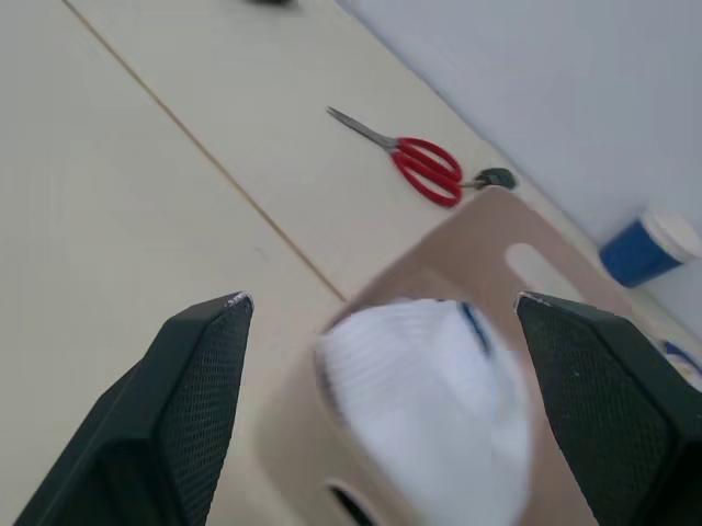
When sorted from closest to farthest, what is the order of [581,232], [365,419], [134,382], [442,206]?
[134,382] < [365,419] < [442,206] < [581,232]

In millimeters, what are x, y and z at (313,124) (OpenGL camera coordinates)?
(-35, 127, -402)

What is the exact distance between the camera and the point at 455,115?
57.0 cm

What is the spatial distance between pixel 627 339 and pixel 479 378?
0.150m

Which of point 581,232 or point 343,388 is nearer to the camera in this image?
point 343,388

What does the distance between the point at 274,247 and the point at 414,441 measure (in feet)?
0.531

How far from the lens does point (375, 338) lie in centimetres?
19.7

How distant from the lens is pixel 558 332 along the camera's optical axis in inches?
3.35

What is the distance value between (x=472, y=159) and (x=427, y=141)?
82 mm

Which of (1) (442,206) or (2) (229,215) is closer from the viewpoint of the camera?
(2) (229,215)

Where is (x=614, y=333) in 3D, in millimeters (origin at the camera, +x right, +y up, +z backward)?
(45, -13, -72)

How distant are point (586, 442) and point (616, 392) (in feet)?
0.047

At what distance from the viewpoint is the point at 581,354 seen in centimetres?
7.6

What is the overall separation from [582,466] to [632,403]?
21mm

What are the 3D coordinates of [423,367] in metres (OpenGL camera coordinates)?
(0.034, -0.050, -0.200)

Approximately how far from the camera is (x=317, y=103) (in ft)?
1.401

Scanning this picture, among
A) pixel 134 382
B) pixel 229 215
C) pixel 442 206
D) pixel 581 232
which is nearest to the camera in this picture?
pixel 134 382

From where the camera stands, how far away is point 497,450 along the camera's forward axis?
20.0 cm

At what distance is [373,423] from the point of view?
0.587ft

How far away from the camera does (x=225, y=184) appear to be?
0.305 m

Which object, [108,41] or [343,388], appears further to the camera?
[108,41]

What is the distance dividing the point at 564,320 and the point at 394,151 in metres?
0.376

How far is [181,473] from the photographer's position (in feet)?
0.204
